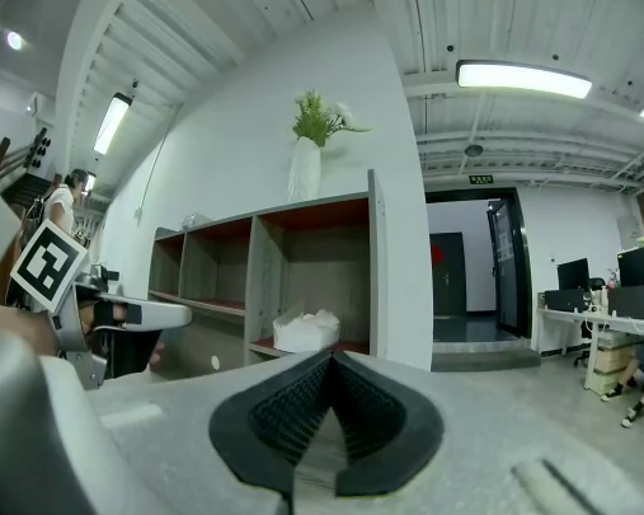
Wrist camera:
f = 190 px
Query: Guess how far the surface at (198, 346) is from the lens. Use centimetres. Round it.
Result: 62 cm
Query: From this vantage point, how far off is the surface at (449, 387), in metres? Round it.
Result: 0.06 m
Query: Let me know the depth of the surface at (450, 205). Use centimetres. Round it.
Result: 322 cm
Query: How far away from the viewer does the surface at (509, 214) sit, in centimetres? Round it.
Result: 218 cm
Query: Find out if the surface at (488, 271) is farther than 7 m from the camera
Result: no
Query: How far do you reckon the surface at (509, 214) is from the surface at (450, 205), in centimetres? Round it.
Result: 117 cm
